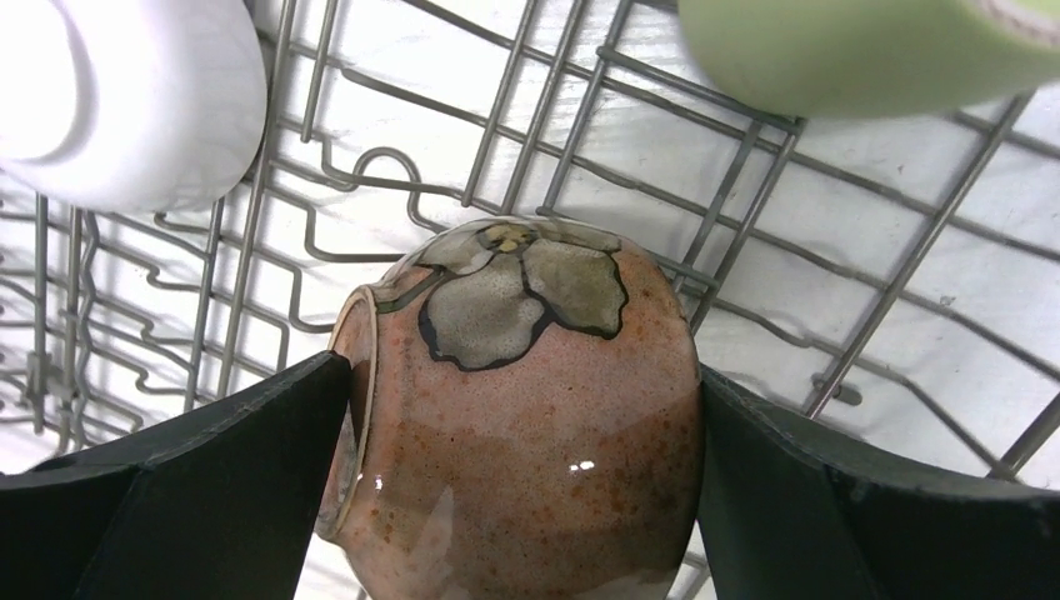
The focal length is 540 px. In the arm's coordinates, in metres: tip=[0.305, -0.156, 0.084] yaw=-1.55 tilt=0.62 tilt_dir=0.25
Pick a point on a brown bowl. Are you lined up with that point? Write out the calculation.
Brown bowl: pixel (516, 475)
Going straight down, the gripper lands at: (508, 368)
Gap right in the image ≈ 0.013 m
Gap up in the image ≈ 0.001 m
Image right, in the arm's axes = (cos(yaw), sin(yaw)) = (cos(-1.55), sin(-1.55)) = (0.021, -1.000)
Image up, in the arm's axes = (-sin(yaw), cos(yaw)) = (1.000, 0.021)
Move = gap right * image right + gap up * image up = 0.013 * (0.021, -1.000) + 0.001 * (1.000, 0.021) = (0.001, -0.013) m
Goal = tip + move = (0.305, -0.156) + (0.001, -0.013) = (0.306, -0.169) m
Distance to move = sqrt(0.001^2 + (-0.013)^2) = 0.013 m
Lined up (within 0.02 m)? 0.013 < 0.02, so yes
